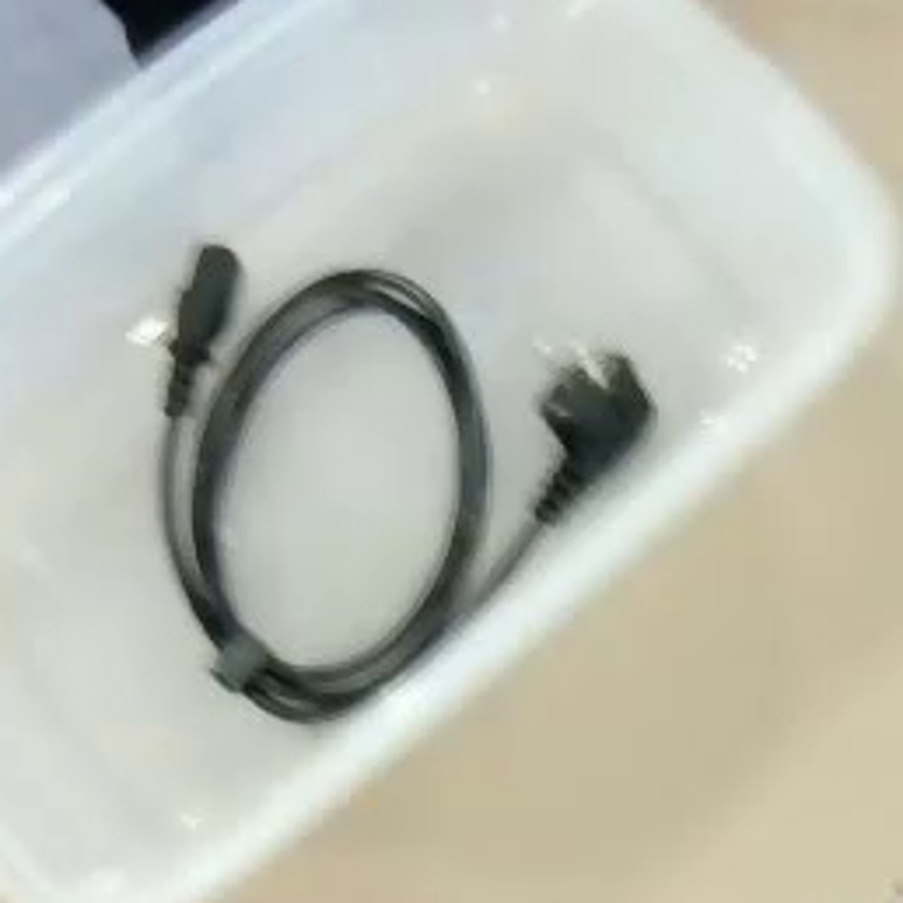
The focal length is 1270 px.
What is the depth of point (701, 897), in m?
0.449
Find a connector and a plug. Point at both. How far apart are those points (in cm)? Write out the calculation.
Connector: at (204, 313), depth: about 42.9 cm
Plug: at (600, 411), depth: about 42.1 cm
Gap across the image: about 14.3 cm
Depth gap = 42.9 - 42.1 = 0.8 cm
Total distance = sqrt(gap across the image^2 + depth gap^2) = sqrt(14.3^2 + 0.8^2) = 14.3 cm
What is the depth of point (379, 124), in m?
0.449
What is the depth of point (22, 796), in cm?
37.9
